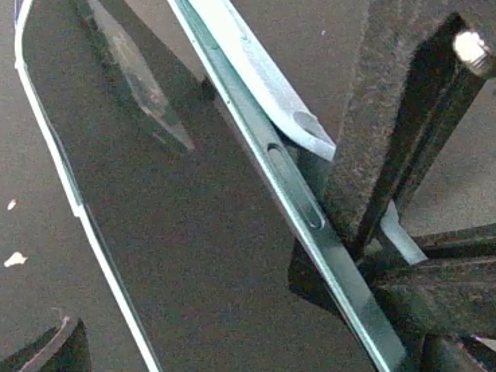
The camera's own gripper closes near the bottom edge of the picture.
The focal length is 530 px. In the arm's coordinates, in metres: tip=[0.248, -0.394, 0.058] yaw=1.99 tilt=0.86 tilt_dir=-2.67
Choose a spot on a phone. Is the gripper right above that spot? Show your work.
Phone: at (102, 8)
Where the gripper would land: (266, 370)
Offset right in the picture ≈ -0.037 m
Offset up in the picture ≈ 0.078 m
Picture right, in the arm's axes = (cos(yaw), sin(yaw)) = (cos(1.99), sin(1.99)) = (-0.407, 0.913)
Picture up, in the arm's axes = (-sin(yaw), cos(yaw)) = (-0.913, -0.407)
Move = offset right * picture right + offset up * picture up = -0.037 * (-0.407, 0.913) + 0.078 * (-0.913, -0.407) = (-0.056, -0.066) m
Target = tip + move = (0.248, -0.394) + (-0.056, -0.066) = (0.192, -0.460) m
Distance to move = sqrt((-0.056)^2 + (-0.066)^2) = 0.087 m
Lined up (within 0.02 m)? 0.087 >= 0.02, so no
